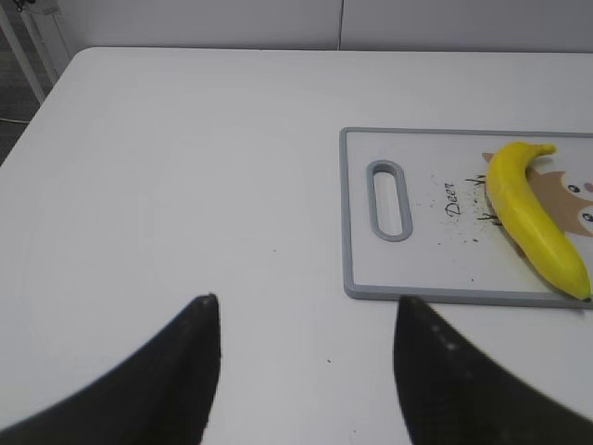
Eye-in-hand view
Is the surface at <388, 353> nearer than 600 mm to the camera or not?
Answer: Yep.
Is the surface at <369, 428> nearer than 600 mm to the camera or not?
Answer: Yep.
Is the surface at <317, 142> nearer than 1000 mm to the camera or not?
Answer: Yep.
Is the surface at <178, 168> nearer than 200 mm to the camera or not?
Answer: Nope.
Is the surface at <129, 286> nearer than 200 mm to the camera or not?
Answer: Nope.
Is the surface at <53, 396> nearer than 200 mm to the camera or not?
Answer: Nope.
